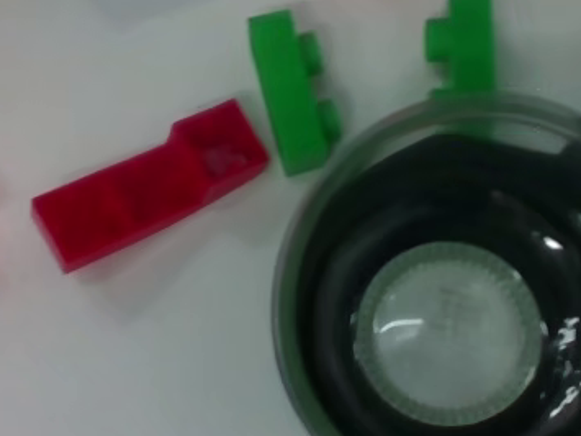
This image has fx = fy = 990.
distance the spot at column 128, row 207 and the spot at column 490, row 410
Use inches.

3.5

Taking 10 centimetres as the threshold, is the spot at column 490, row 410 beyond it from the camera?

yes

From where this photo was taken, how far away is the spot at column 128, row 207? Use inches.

8.5

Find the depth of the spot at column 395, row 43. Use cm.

23.5

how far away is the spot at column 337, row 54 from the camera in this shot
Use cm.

23.4

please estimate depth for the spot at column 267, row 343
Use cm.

21.8

